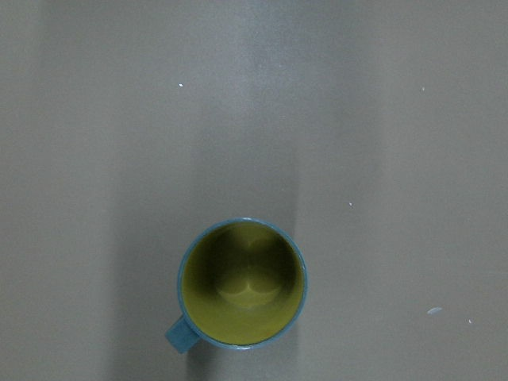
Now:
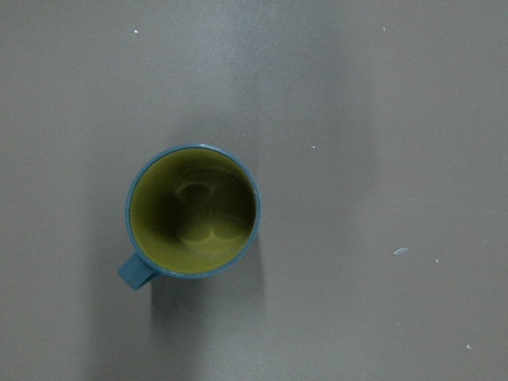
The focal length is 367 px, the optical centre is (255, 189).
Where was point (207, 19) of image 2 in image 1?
[249, 75]
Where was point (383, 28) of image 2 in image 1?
[422, 88]
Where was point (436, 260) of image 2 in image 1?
[470, 321]
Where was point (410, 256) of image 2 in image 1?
[444, 317]
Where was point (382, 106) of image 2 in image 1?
[419, 166]
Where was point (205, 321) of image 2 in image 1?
[239, 373]
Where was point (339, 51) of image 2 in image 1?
[378, 110]
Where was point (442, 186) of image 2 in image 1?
[477, 248]
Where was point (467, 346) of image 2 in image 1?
out of view
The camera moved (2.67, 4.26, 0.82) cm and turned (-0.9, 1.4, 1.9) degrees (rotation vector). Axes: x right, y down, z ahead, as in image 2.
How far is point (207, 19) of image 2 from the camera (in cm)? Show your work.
Match in image 1: (249, 75)
Lens distortion: small
Without the rotation = (249, 75) rotated by (0.9, -1.4, -1.9) degrees = (236, 69)
Parallax in y = 69 - 19 = 50 px
Pixels from centre = 69 - 189 = -120 px
Depth = (focal length * move down - pixels from centre * move ahead) / parallax = (367 * 4.26 - (-120) * 0.82) / 50 = (1563.42 - (-98.4)) / 50 = 1661.82 / 50 = 33.2 cm
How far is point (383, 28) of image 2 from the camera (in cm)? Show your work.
Match in image 1: (422, 88)
Lens distortion: small
Without the rotation = (422, 88) rotated by (0.9, -1.4, -1.9) degrees = (409, 78)
Parallax in y = 78 - 28 = 50 px
Pixels from centre = 78 - 189 = -111 px
Depth = (focal length * move down - pixels from centre * move ahead) / parallax = (367 * 4.26 - (-111) * 0.82) / 50 = (1563.42 - (-91.02)) / 50 = 1654.44 / 50 = 33.1 cm
